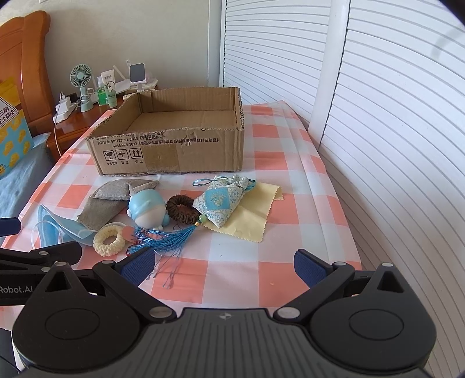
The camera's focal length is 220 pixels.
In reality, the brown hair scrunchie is 2 inches wide.
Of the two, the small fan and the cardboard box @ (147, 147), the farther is the small fan.
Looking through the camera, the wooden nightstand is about 26 inches away.
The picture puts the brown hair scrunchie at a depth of 11 inches.
